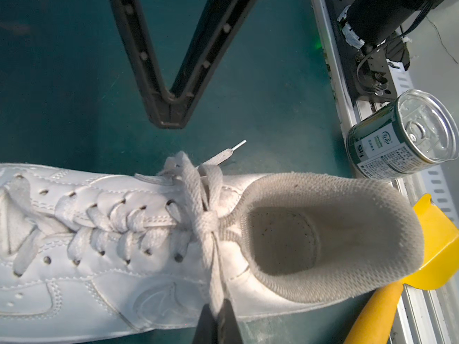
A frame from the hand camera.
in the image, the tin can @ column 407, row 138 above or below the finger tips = Above
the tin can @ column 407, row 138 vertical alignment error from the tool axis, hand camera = Up by 2 cm
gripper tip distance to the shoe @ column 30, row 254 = 8 cm
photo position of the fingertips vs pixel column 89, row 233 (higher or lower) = Lower
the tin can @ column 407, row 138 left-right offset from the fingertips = Right by 17 cm
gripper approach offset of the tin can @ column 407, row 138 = 14 cm
